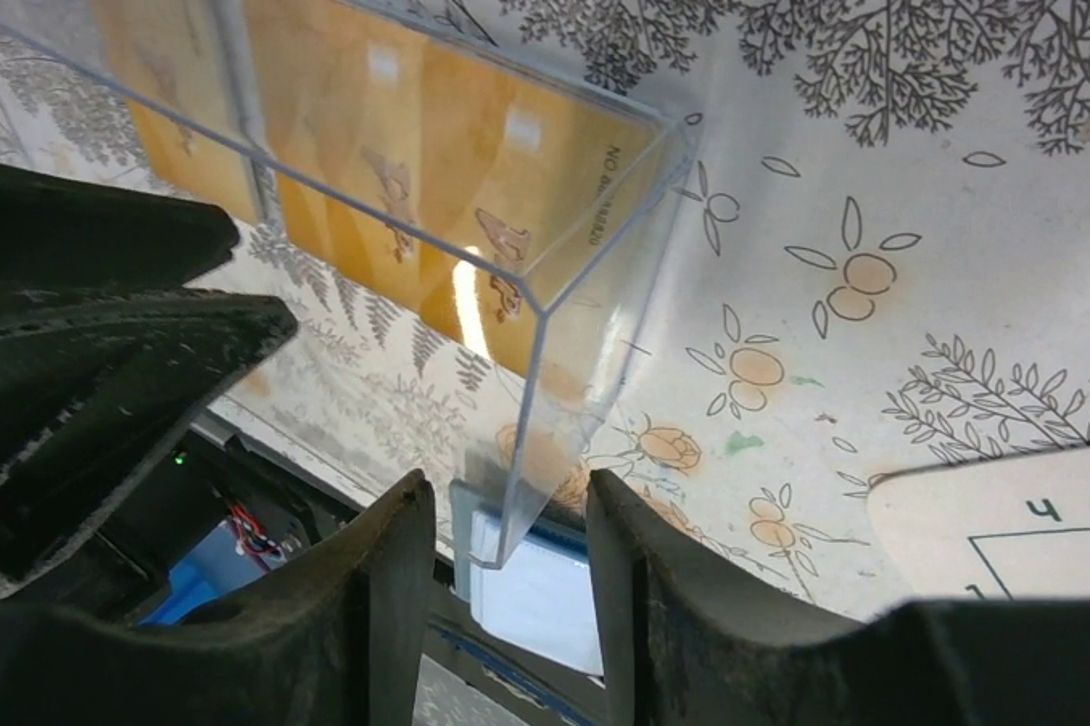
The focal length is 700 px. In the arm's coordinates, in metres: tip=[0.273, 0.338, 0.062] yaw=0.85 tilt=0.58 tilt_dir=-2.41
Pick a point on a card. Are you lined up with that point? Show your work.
Card: at (1060, 523)
Going straight down, the gripper lands at: (630, 332)
Offset right in the image ~ 0.102 m
Offset up in the image ~ -0.005 m
Image right, in the arm's axes = (cos(yaw), sin(yaw)) = (cos(0.85), sin(0.85)) = (0.660, 0.751)
Image up, in the arm's axes = (-sin(yaw), cos(yaw)) = (-0.751, 0.660)
Move = offset right * image right + offset up * image up = 0.102 * (0.660, 0.751) + (-0.005) * (-0.751, 0.660) = (0.071, 0.073) m
New position = tip + move = (0.273, 0.338) + (0.071, 0.073) = (0.344, 0.411) m
Distance to move = sqrt(0.071**2 + 0.073**2) = 0.102 m
Lined up (within 0.02 m)? 0.102 >= 0.02, so no
